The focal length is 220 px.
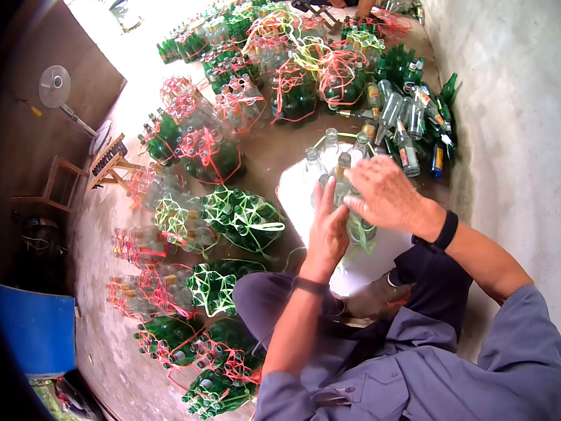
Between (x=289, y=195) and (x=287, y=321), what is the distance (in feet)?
1.430

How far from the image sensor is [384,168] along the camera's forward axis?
30.3 centimetres

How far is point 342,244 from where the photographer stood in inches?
14.64

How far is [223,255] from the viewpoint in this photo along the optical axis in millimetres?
893

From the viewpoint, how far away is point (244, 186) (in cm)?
99.5

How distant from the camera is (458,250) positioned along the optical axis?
221 millimetres

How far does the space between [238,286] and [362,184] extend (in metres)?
0.306

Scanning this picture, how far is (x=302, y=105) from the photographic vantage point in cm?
89.7

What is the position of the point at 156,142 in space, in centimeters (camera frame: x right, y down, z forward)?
(-67.5, -35.8, 98.4)

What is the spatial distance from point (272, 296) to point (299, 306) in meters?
0.076

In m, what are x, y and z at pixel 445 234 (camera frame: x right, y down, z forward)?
(0.223, 0.034, 0.231)

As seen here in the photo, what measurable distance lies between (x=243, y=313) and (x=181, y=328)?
23.20 inches

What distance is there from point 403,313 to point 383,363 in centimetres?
11.8

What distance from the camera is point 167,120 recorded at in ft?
3.431

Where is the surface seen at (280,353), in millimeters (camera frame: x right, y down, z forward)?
(-9, 252, 325)

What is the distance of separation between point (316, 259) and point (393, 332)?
9.87 inches

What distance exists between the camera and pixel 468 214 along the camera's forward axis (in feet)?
1.931

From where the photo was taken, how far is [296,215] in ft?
2.242
